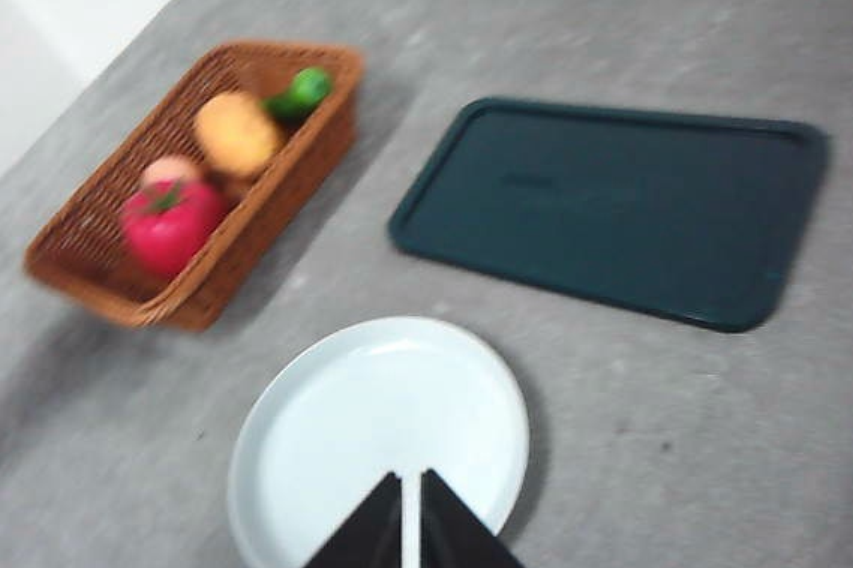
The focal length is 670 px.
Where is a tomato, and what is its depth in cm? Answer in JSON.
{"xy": [171, 219], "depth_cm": 50.6}
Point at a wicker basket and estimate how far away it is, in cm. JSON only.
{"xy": [77, 254], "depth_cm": 58.4}
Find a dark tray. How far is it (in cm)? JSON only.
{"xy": [660, 213], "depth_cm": 43.7}
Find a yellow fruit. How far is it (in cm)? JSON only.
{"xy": [237, 137], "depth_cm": 55.0}
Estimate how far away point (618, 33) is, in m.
0.554
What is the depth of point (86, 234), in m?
0.587
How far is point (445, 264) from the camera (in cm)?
48.0
